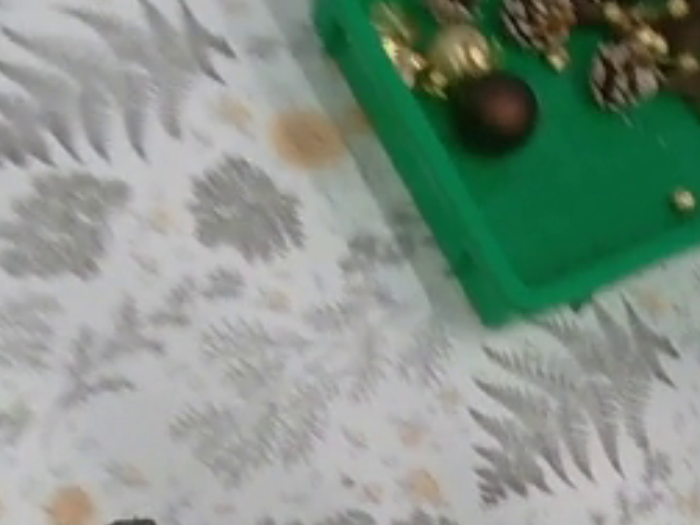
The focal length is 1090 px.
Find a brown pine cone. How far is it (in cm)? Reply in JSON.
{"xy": [626, 79], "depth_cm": 65.0}
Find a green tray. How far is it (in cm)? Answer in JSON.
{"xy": [545, 223], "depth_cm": 62.3}
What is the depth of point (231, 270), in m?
0.551
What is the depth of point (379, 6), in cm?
63.3
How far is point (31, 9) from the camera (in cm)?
56.8
